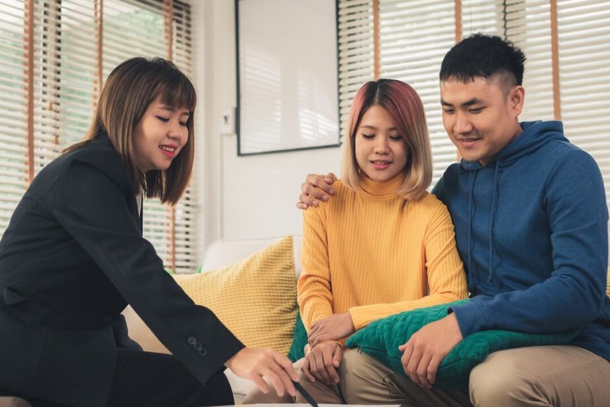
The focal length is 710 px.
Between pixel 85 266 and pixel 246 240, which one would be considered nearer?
pixel 85 266

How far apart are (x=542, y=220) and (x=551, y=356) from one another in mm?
351

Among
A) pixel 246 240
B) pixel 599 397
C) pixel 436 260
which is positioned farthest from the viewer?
pixel 246 240

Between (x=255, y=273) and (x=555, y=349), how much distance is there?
1.29 meters

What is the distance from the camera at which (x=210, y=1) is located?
4.05 m

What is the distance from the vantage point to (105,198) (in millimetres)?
1472

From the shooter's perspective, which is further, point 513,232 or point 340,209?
point 340,209

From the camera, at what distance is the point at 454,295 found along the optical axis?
1.71 metres

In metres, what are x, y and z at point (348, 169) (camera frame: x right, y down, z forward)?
(0.12, -0.09, 1.96)

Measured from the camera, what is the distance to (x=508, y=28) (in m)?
3.36

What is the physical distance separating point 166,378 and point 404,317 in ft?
1.98

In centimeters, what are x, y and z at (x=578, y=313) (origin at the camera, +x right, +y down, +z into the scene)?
(56, 23, 146)

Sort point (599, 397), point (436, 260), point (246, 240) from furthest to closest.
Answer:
1. point (246, 240)
2. point (436, 260)
3. point (599, 397)

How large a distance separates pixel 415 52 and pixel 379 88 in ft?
5.55

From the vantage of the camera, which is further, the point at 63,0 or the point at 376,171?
the point at 63,0

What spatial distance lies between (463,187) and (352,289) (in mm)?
399

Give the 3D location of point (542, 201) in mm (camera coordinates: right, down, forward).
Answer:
(547, -5, 1638)

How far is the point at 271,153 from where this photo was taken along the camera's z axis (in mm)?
3821

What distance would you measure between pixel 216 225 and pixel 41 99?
1.18m

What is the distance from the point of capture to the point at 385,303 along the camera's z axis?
186cm

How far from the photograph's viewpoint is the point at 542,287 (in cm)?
147

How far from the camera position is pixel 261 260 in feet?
8.47

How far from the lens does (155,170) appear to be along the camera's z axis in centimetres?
193
